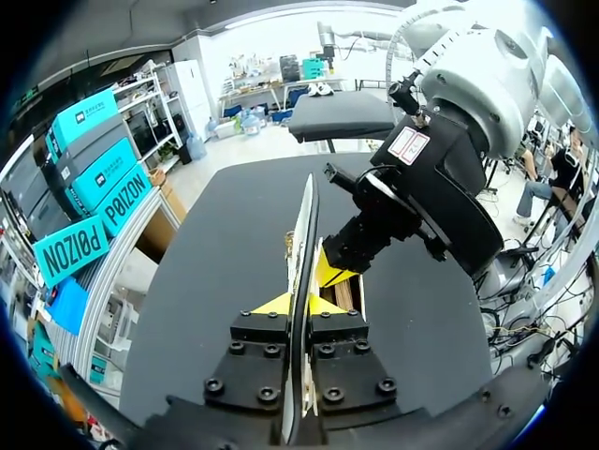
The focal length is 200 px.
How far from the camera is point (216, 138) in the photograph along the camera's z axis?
4127 millimetres

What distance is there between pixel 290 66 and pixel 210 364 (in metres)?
5.26

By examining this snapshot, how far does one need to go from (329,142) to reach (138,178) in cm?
104.2

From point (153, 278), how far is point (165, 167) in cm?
370.2

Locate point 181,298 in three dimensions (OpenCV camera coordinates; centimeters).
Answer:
(-24.7, 15.7, 34.0)

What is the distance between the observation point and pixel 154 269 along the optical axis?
1.07 meters

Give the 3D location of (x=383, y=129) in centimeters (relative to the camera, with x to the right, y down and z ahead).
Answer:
(45.5, -50.7, 91.9)

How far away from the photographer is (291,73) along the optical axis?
12.394ft

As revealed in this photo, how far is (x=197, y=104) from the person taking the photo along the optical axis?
3525 mm

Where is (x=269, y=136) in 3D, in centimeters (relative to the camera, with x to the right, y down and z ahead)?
(-57.1, -166.1, 350.1)

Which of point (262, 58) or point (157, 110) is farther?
point (262, 58)

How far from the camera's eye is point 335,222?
17.19 inches

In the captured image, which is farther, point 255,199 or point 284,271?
point 255,199

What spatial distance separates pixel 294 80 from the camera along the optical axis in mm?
3883

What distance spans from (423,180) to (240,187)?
1.876 feet

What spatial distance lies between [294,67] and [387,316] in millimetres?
5170

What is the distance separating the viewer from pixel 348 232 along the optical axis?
167 millimetres

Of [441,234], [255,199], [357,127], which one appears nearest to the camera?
[441,234]

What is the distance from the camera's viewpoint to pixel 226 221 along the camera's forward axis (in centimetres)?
49.5

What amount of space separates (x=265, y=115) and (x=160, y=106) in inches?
96.21

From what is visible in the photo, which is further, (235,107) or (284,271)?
(235,107)

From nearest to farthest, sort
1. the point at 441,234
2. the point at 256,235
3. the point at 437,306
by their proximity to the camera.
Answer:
the point at 441,234
the point at 437,306
the point at 256,235

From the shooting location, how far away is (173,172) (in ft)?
10.50
